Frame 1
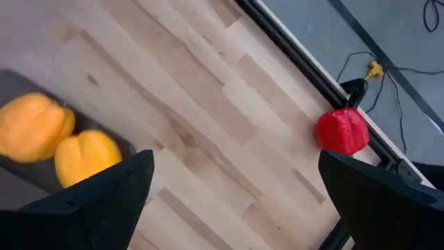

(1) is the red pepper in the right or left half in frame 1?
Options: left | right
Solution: right
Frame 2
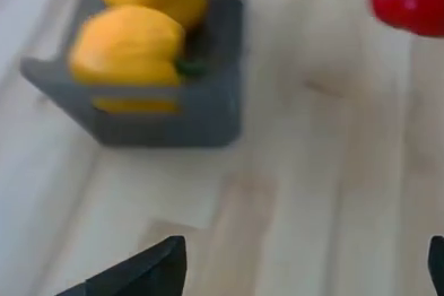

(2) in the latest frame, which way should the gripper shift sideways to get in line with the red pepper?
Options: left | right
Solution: right
